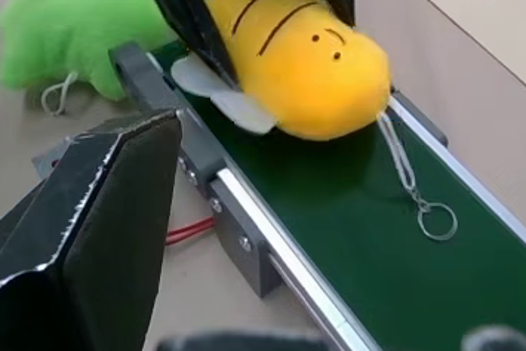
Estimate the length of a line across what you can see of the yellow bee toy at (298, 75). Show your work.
Real span ≈ 8.9 cm
Endpoints: (214, 19), (371, 123)
Span in the image = √((371 - 214)² + (123 - 19)²) = 188 px
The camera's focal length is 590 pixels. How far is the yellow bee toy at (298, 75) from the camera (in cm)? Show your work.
Distance = focal length · real span / span in the image = 590 · 8.9 / 188 = 27.9 cm
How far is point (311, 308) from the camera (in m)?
0.24
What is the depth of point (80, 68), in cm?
32.9
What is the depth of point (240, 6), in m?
0.28
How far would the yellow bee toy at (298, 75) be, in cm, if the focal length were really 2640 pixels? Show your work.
Distance = focal length · real span / span in the image = 2640 · 8.9 / 188 = 125.0 cm
